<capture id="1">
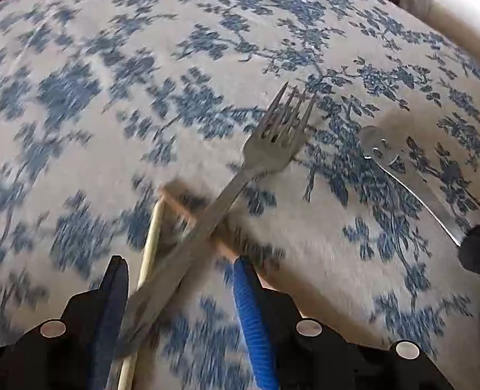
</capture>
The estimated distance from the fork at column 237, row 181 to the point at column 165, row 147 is 47 mm.
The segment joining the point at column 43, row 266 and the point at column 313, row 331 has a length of 134 mm.
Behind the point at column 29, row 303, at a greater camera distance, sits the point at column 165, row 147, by 54 mm.
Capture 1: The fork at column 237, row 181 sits 180 mm from the camera.
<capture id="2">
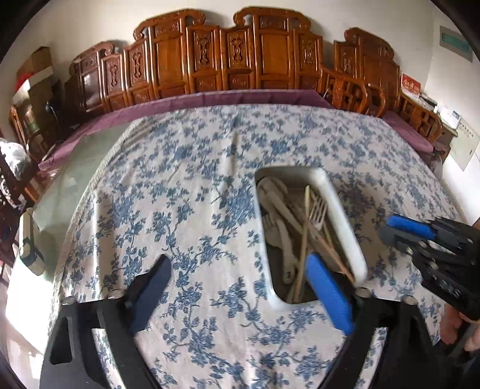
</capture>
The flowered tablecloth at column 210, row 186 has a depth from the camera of 345 mm.
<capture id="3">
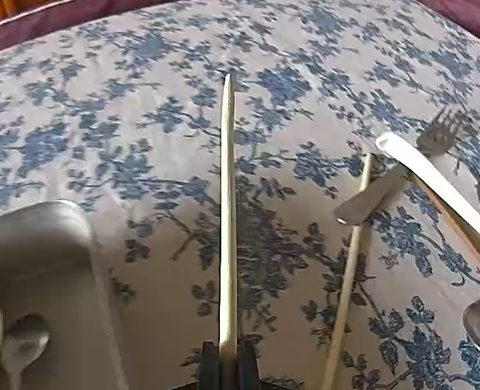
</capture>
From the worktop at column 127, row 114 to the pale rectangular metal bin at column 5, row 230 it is 181 mm.
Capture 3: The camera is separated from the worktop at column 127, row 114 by 368 mm.
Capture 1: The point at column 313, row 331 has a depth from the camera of 82 mm.
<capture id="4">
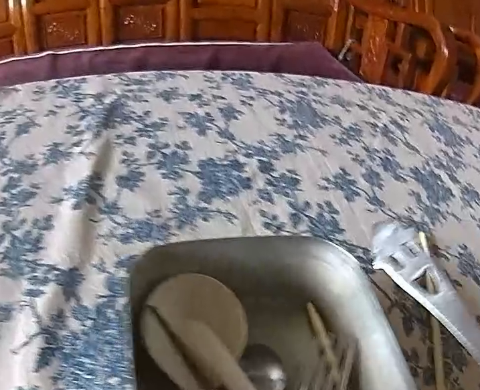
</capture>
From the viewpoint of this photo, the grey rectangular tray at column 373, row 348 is 192 mm away.
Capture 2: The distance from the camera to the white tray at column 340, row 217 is 238 mm.
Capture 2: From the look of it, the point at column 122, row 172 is 391 mm from the camera.
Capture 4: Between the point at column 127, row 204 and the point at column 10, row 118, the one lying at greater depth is the point at column 10, row 118.
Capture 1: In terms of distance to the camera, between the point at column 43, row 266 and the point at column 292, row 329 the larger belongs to the point at column 43, row 266.
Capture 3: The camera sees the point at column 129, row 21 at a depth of 534 mm.
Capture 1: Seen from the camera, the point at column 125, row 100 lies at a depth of 209 mm.
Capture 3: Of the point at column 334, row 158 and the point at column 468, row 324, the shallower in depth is the point at column 468, row 324.
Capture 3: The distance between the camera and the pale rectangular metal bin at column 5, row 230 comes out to 216 mm.
